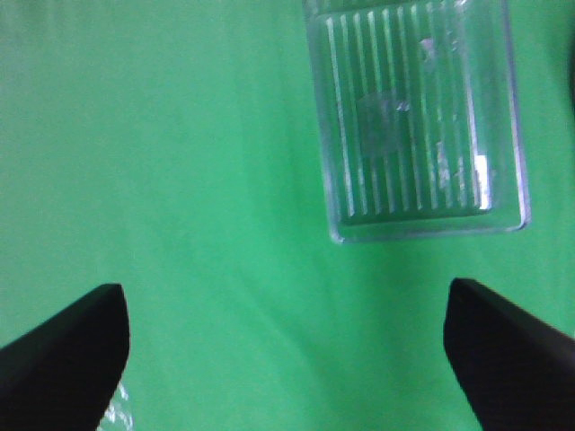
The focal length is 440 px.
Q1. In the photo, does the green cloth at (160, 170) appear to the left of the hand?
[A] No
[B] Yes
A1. [B] Yes

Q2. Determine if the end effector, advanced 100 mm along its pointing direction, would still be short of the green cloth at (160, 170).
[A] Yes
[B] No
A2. [A] Yes

